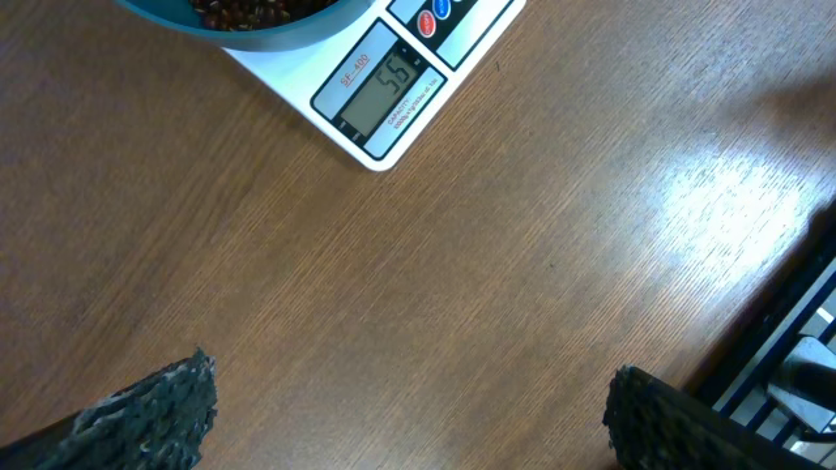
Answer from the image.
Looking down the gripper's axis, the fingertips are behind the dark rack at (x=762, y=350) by 144mm.
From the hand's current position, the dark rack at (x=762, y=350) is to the right.
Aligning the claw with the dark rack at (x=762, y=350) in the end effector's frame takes 226mm right and 117mm down.
